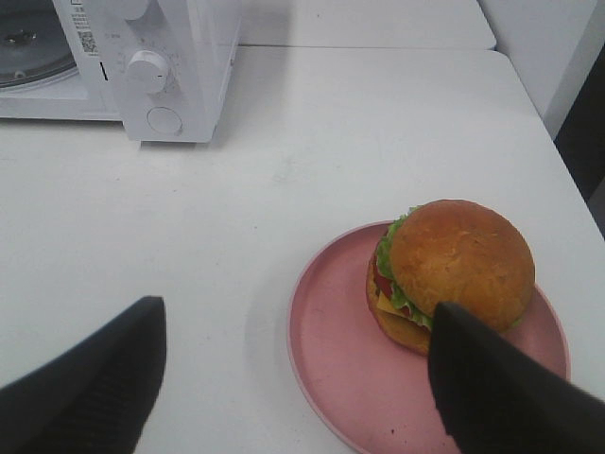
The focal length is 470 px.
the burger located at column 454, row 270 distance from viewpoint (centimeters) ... 31.0
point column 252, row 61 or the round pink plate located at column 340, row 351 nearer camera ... round pink plate located at column 340, row 351
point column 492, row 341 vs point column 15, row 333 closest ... point column 492, row 341
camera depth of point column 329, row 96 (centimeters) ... 61.5
